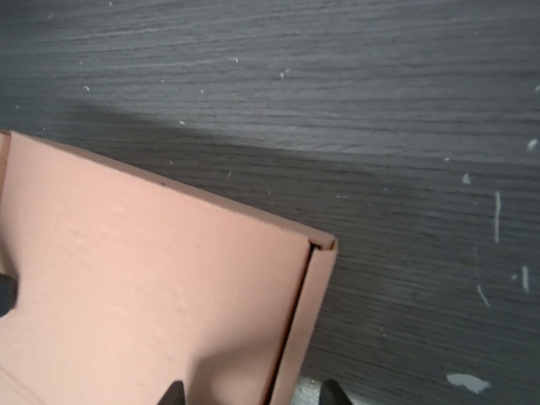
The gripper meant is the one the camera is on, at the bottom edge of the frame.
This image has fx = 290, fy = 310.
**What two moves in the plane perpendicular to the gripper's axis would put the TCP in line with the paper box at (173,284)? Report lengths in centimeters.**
2.7 to the left; 2.6 up

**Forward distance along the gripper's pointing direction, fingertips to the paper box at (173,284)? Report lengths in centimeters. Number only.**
2.1

